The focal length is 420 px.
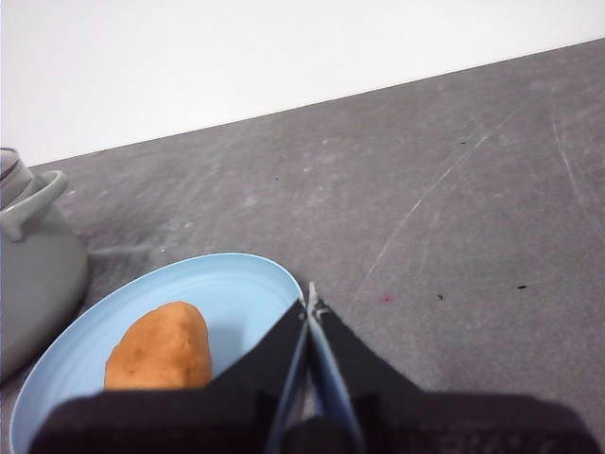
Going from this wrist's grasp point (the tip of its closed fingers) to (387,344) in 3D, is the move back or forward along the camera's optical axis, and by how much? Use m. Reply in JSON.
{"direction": "forward", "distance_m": 0.119}

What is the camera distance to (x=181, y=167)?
621 millimetres

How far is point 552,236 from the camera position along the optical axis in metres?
0.292

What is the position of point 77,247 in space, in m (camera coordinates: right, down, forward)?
(-0.213, 0.020, 0.392)

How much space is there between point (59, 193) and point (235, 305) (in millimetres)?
170

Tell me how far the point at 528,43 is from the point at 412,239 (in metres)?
0.474

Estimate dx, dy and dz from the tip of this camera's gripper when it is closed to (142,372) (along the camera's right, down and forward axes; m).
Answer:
(-0.083, 0.047, 0.077)

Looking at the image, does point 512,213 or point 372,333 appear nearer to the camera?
point 372,333

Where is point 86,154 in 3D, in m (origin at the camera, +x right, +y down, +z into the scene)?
(-0.398, -0.126, 0.764)

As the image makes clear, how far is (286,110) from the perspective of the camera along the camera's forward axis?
2.315ft

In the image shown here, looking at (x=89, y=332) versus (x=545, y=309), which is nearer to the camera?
(x=545, y=309)

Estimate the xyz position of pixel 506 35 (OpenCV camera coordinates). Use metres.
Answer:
(0.285, -0.276, 0.622)

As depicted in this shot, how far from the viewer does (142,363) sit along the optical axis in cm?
21.6

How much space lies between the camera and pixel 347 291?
299mm

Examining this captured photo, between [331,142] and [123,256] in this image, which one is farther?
[331,142]

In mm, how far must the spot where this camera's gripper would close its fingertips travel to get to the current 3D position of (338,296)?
168

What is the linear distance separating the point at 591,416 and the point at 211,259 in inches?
10.69

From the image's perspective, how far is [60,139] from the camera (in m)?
0.824

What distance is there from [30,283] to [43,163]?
0.632 metres

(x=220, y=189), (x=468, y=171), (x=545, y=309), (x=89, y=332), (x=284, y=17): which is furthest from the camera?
(x=284, y=17)

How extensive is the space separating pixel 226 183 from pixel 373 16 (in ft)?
1.152

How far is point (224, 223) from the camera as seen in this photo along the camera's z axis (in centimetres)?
43.8

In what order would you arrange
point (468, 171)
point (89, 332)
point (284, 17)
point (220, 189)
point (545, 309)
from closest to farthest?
1. point (545, 309)
2. point (89, 332)
3. point (468, 171)
4. point (220, 189)
5. point (284, 17)

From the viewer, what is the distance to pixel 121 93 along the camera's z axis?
769 millimetres

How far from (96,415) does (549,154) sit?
418 millimetres

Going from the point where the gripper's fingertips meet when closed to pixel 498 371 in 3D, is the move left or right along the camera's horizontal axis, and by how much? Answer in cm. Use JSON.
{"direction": "right", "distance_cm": 9.7}

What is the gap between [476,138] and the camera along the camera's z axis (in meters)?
0.443
